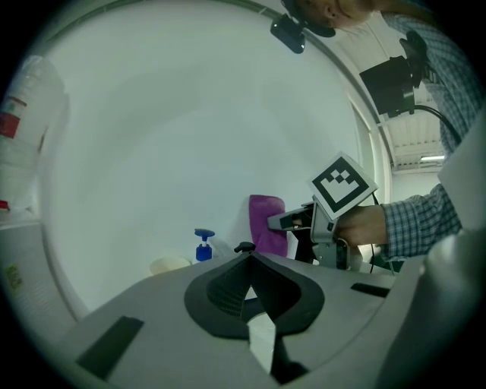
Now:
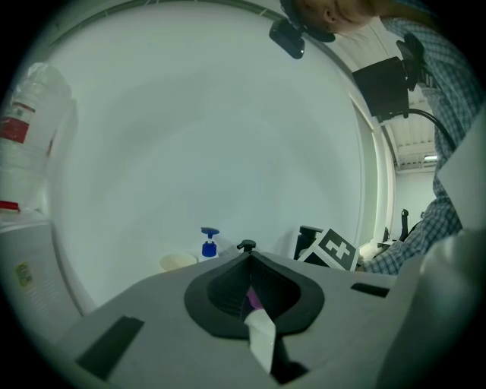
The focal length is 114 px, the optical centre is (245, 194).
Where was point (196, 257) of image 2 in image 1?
[189, 260]
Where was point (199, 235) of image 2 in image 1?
[193, 237]
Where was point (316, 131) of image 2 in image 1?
[314, 132]
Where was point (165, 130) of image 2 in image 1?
[159, 126]
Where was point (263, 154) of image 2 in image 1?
[262, 153]
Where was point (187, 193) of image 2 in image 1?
[181, 193]
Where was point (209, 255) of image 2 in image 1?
[204, 259]
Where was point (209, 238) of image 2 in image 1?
[204, 240]
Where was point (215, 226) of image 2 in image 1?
[210, 227]
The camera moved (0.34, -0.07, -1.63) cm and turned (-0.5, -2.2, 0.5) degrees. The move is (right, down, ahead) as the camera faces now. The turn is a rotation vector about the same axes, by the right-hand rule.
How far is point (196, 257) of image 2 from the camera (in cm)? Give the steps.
Same point in image 1: (189, 260)
Lens distortion: too large to triangulate
Depth ≈ 25.7 cm
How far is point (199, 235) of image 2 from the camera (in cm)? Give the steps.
Same point in image 1: (193, 237)
Lens distortion: small
Without the rotation = (193, 237) rotated by (0.5, 2.2, -0.5) degrees = (199, 236)
Shift in y = 236 − 235 = 1 px, too small to triangulate
Depth ≈ 26.2 cm
